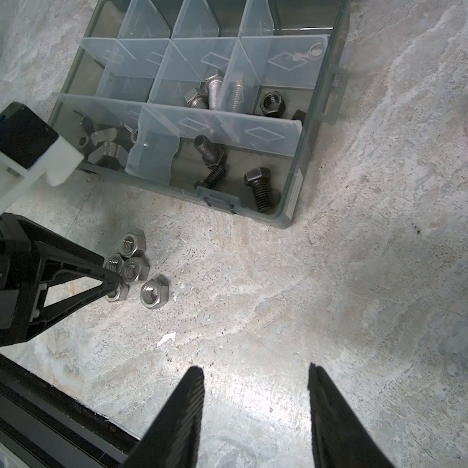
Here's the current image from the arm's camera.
Which way, right or left, should the silver nut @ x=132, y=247 be shifted to be centred horizontally in the image? Right.
Should the gripper move right or left so that it ends up closer to the black screw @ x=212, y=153? Left.
Take the black screw as the reference point: in the frame, is the silver nut up or down from it? Down.
